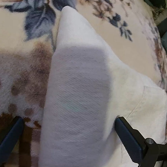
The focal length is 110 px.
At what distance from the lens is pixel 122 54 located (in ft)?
0.57

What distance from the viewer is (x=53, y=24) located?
0.11 m

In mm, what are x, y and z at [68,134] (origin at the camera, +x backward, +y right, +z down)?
(-86, -12, 43)

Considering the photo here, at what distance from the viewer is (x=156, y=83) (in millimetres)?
261

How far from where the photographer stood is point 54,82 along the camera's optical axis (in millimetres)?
95

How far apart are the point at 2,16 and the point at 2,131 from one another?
0.366ft

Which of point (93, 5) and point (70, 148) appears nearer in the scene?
point (70, 148)

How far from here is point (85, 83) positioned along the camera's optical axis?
9.6 cm

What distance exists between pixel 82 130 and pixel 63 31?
3.84 inches

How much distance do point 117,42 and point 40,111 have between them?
153mm

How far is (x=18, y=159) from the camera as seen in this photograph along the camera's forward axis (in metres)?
0.08

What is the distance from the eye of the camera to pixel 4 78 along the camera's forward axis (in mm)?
80

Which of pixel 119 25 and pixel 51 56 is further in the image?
pixel 119 25

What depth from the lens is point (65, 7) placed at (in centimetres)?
11.9

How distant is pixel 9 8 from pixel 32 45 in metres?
0.06

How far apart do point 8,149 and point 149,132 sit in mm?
239

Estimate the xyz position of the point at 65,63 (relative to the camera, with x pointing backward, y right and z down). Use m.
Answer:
(-0.095, -0.016, -0.017)

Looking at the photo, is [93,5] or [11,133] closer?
[11,133]

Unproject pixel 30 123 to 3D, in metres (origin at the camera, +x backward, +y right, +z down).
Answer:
(-0.091, -0.049, 0.038)

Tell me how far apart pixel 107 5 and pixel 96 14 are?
0.06 meters

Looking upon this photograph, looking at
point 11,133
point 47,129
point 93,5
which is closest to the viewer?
point 11,133

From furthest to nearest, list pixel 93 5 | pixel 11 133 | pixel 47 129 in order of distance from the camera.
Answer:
pixel 93 5 → pixel 47 129 → pixel 11 133

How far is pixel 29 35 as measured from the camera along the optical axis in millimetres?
95
